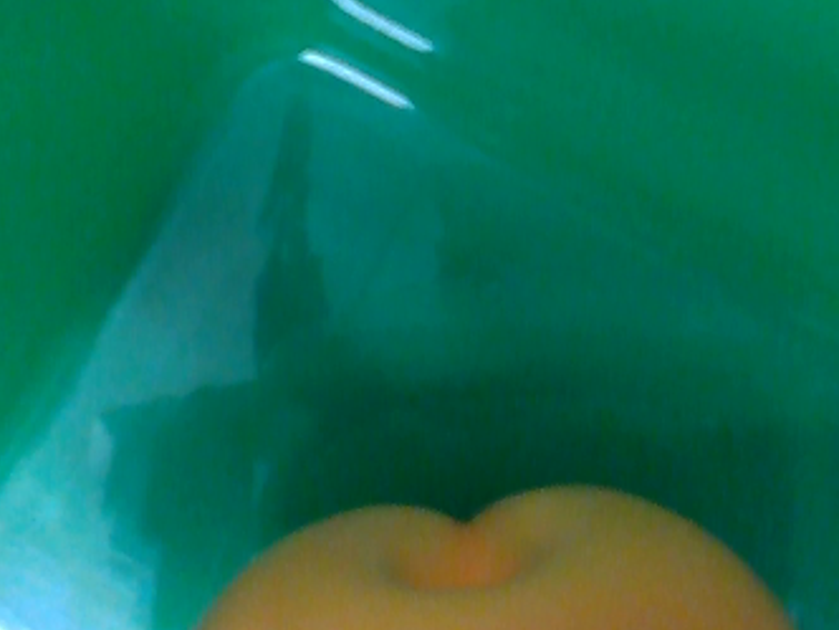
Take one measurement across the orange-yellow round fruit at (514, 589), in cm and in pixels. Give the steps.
Real size: about 4.8 cm
Endpoints: (228, 589), (764, 589)
Size in pixels = 764 - 228 = 536 px
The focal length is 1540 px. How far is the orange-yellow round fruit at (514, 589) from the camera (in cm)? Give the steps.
Distance from the camera = focal length * real size / size in pixels = 1540 * 4.8 / 536 = 13.8 cm
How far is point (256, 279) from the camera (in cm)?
17.1
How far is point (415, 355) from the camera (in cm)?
17.0
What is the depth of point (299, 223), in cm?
17.1
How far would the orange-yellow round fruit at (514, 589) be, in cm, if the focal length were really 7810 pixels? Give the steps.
Distance from the camera = focal length * real size / size in pixels = 7810 * 4.8 / 536 = 69.9 cm
